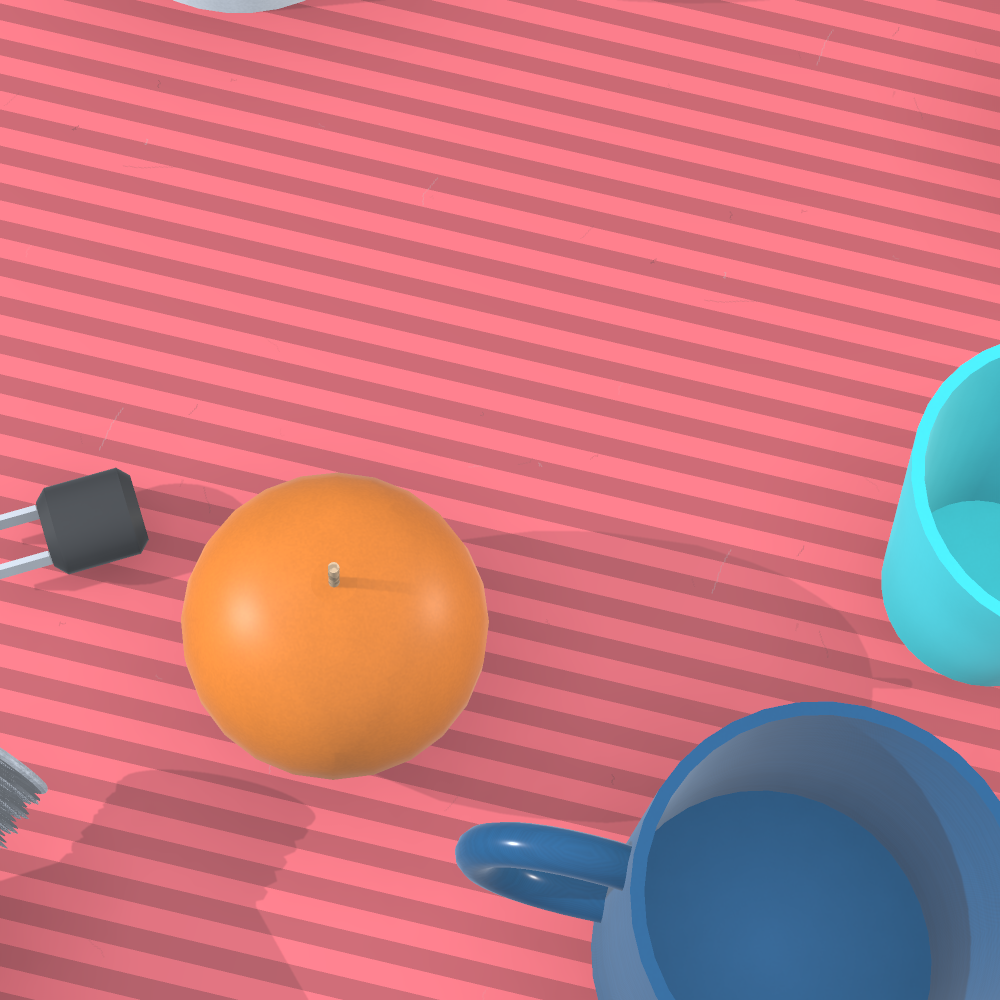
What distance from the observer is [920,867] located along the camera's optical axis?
50.3 centimetres

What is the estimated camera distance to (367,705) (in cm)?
46.7

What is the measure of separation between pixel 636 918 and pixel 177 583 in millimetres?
163

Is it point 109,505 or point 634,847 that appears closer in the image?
point 634,847

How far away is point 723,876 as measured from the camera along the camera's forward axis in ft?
1.68

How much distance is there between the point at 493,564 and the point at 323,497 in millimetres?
75

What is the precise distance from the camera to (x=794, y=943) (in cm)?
50.7

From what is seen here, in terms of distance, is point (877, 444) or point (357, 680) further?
point (877, 444)

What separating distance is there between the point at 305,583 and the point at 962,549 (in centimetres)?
18.3

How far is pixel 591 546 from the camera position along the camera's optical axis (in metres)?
0.54

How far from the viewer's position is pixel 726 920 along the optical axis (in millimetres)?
508

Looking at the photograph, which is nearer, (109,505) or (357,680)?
(357,680)

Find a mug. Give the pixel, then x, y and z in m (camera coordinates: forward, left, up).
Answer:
[781,868], at (0.514, -0.069, -0.090)

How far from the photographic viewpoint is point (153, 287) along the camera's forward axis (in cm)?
56.2

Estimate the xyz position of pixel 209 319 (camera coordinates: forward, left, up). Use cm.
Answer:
(56.0, 7.8, 4.8)

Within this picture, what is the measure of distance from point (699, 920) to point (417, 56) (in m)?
0.25

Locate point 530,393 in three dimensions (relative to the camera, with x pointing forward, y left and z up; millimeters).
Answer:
(558, -8, 28)

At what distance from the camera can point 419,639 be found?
46.9cm
